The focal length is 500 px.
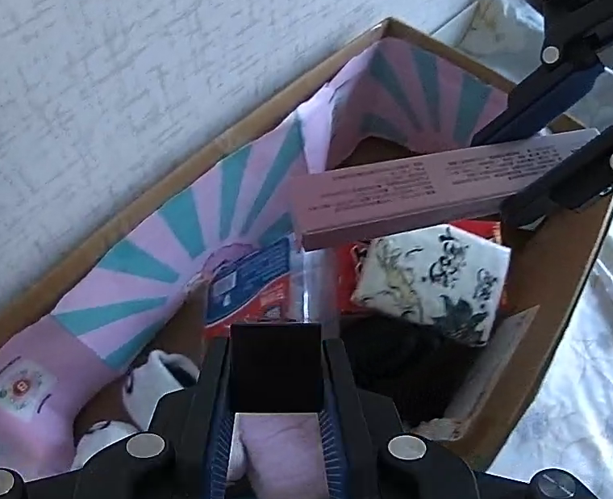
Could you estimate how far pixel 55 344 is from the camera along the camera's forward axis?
0.686 feet

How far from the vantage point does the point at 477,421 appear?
0.172 metres

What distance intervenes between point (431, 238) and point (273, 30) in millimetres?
125

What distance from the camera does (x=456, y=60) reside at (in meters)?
0.276

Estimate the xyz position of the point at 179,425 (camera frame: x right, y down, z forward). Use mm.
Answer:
(-24, 33, 88)

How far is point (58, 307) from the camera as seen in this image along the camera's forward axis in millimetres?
204

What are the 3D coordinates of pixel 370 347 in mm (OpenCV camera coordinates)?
(29, 44, 220)

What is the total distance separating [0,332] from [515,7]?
0.492m

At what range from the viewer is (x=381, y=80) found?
0.304 meters

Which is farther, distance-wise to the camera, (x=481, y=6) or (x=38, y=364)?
(x=481, y=6)

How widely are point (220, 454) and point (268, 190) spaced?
19.3cm

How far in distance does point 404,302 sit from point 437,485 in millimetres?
140

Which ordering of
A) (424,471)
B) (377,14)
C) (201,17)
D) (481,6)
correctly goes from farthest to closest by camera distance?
(481,6) → (377,14) → (201,17) → (424,471)

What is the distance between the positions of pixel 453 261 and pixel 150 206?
13.8 cm

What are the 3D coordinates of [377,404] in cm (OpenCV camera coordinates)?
(1.4, 3.1, 9.5)

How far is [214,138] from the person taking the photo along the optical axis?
23.3 centimetres

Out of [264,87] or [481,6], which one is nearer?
[264,87]

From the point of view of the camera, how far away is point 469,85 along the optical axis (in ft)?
0.920

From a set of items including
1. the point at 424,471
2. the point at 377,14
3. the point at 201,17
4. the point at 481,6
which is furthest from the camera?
the point at 481,6

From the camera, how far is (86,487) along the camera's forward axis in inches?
2.61

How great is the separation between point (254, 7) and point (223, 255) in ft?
0.431

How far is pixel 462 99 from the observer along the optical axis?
0.288 metres

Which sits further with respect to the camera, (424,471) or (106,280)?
(106,280)
